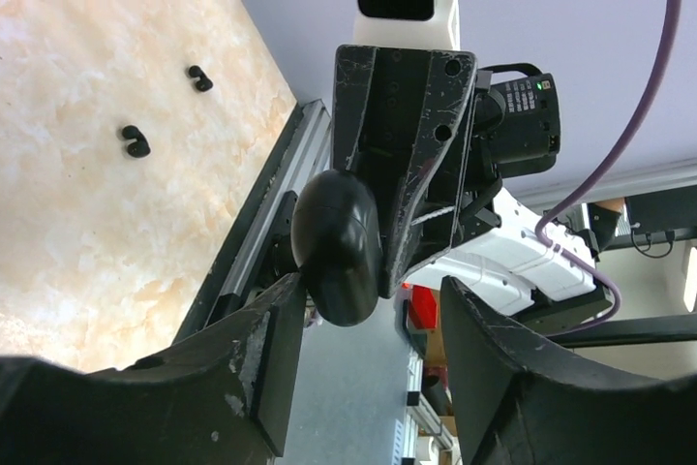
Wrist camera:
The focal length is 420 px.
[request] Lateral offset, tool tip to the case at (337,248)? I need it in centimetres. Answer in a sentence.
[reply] To line the gripper up with the case at (337,248), it needs to move 1 cm left.
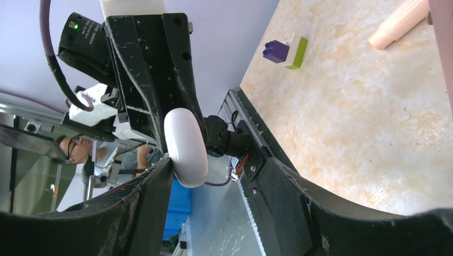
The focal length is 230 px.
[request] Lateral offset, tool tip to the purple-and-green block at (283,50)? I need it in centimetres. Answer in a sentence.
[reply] To line the gripper up with the purple-and-green block at (283,50), it needs to move 12 cm right.
